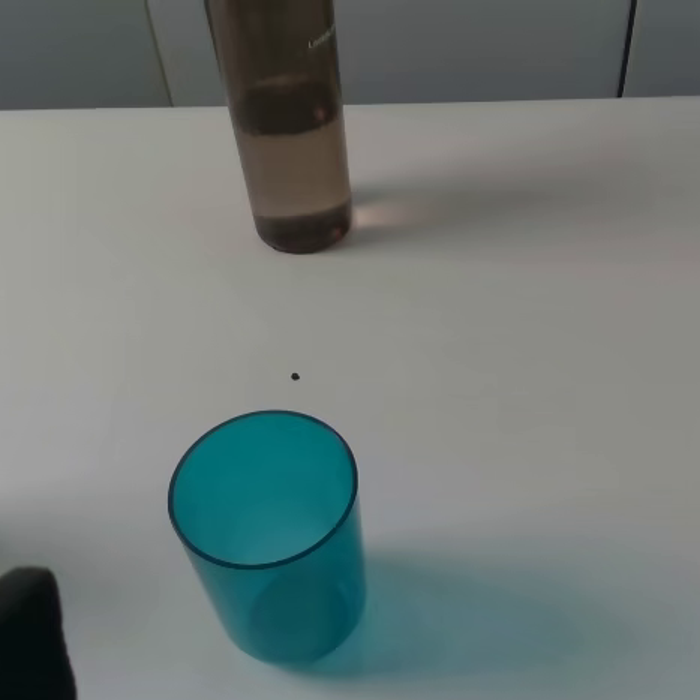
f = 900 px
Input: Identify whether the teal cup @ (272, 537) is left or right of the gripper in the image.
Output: left
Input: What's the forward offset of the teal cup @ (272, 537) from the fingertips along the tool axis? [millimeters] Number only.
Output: 247
